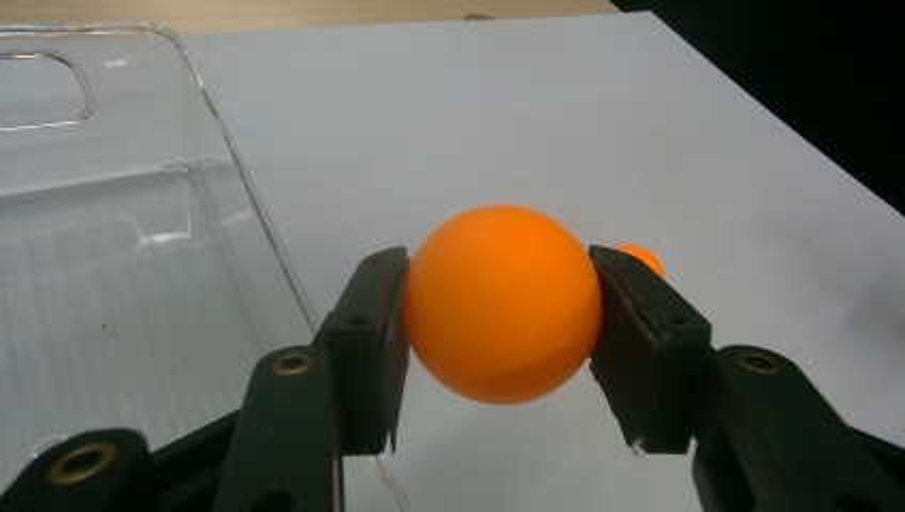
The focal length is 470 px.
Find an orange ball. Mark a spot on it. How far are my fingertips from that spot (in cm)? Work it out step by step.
Where the fingertips would meet: pixel (492, 286), depth ≈ 11.4 cm
Orange ball: pixel (504, 304), depth ≈ 7.9 cm
Forward = object depth − fingertip depth = 7.9 − 11.4 = -3.5 cm
Right of the fingertips ≈ -0.1 cm
Down from the fingertips ≈ 0.1 cm
Total distance = √(forward² + right² + down²) = √((-3.5)² + (-0.1)² + 0.1²) = 3.5 cm
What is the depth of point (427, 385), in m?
0.214
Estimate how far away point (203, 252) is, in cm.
21.6
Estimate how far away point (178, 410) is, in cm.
17.7
